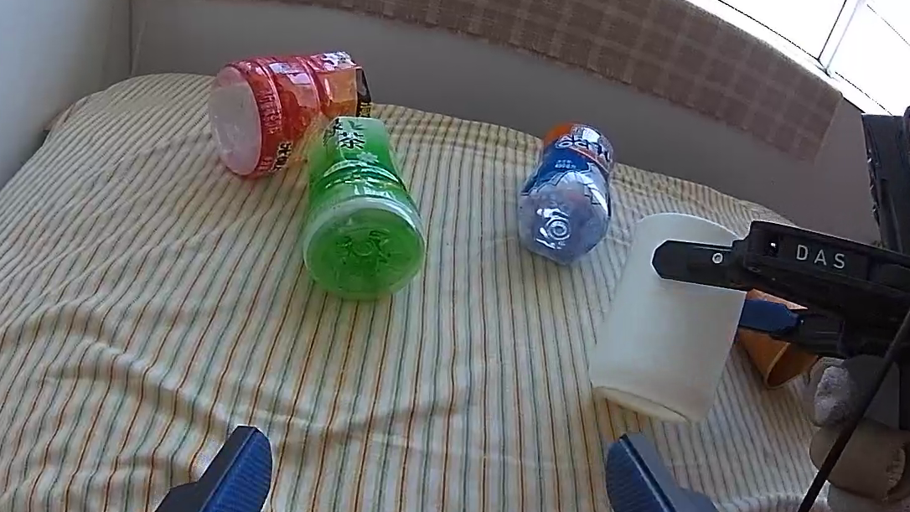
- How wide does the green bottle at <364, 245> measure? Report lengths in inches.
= 2.2
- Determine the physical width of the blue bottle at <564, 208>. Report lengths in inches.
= 2.2
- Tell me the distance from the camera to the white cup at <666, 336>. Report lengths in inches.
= 9.0
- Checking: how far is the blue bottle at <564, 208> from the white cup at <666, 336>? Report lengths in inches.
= 4.7
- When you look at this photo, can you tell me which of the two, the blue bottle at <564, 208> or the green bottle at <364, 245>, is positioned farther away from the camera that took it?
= blue bottle
